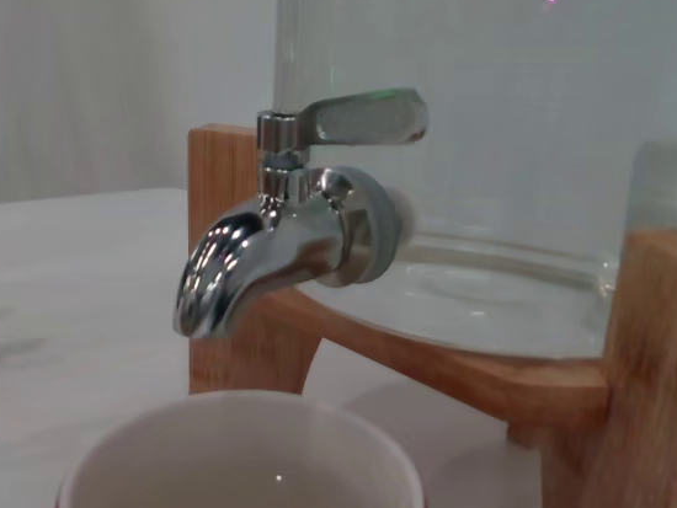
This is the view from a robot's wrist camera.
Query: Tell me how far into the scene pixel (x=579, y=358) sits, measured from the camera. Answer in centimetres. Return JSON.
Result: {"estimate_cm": 20.2}
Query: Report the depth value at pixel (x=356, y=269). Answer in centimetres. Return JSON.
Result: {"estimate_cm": 20.3}
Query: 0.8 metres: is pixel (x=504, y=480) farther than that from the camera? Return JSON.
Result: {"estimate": false}
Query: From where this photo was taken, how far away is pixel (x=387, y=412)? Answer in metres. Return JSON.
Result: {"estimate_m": 0.368}
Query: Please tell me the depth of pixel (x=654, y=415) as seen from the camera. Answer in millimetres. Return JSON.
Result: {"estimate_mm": 181}
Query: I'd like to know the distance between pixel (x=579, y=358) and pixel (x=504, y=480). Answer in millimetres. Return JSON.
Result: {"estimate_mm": 141}
